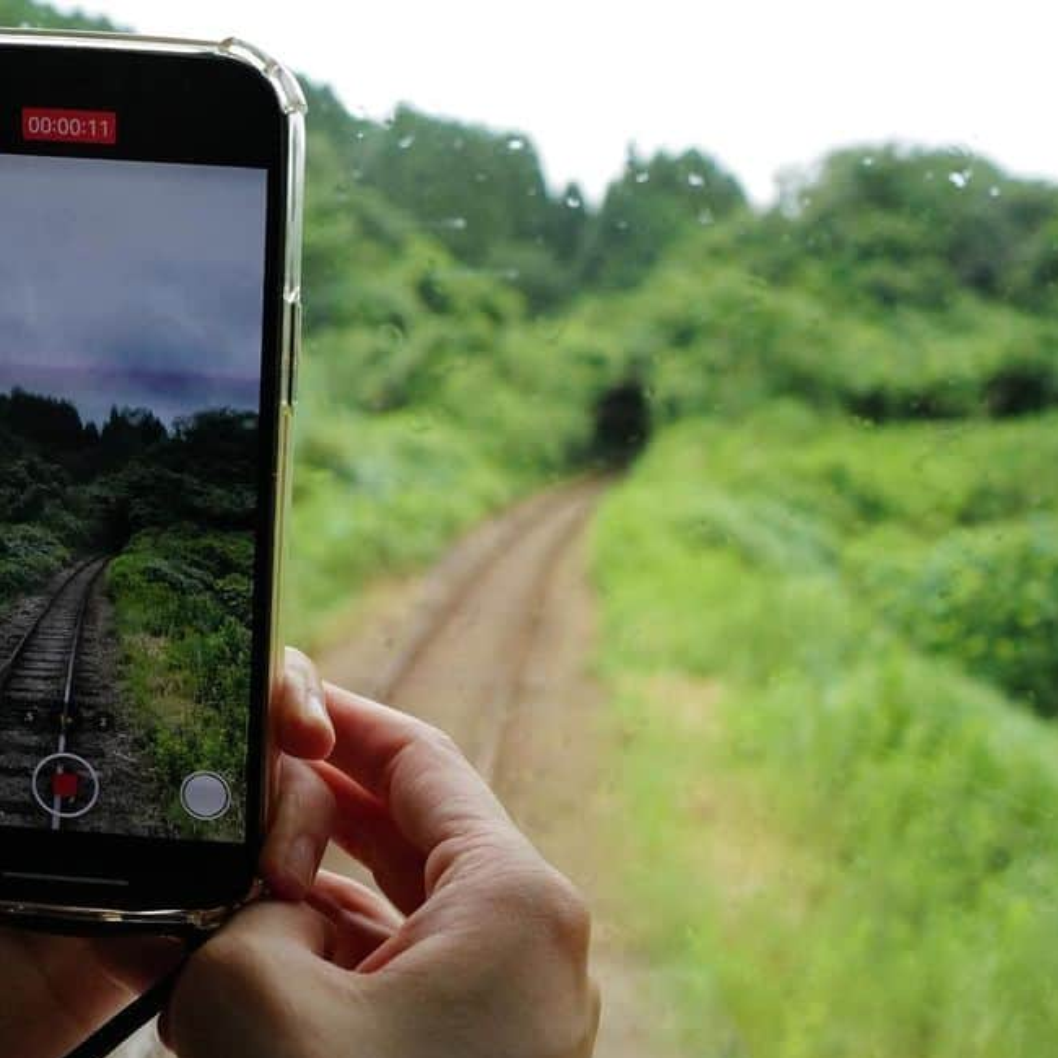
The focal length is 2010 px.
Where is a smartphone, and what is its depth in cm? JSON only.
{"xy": [67, 464], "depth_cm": 34.1}
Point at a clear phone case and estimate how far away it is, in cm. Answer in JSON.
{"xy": [284, 371], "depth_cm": 33.7}
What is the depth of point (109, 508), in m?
0.342
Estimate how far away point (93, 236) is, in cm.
33.8
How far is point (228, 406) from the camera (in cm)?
33.9
